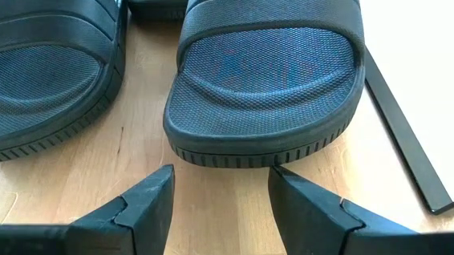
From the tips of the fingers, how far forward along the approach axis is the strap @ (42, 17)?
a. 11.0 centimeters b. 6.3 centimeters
b
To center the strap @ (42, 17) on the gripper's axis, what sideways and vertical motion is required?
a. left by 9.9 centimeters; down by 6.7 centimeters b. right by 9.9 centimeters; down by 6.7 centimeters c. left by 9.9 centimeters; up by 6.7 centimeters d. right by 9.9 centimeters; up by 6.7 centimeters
c
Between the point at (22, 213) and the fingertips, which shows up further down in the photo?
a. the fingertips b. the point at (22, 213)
b
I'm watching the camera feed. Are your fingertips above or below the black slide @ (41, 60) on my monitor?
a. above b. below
b
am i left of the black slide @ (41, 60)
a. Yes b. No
b
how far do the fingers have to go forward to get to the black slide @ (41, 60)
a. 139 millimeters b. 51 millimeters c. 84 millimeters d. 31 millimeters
c
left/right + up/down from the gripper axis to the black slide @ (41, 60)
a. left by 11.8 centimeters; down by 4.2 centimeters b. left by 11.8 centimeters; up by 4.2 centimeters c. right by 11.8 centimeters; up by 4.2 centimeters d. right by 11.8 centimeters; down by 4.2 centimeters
b
